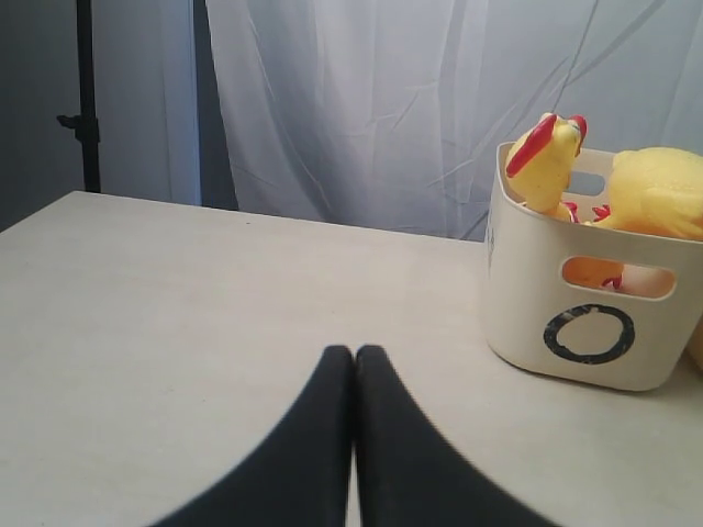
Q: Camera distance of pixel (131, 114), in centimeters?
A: The camera is 101.3 centimeters from pixel (131, 114).
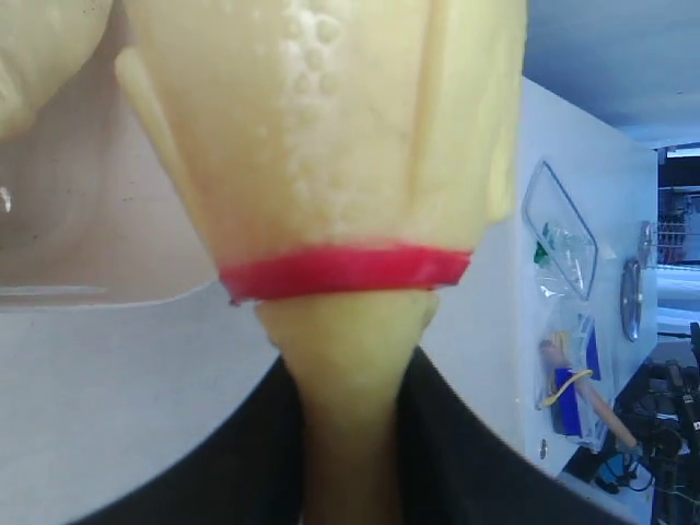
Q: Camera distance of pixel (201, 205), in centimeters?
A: The camera is 8.7 centimeters from pixel (201, 205).
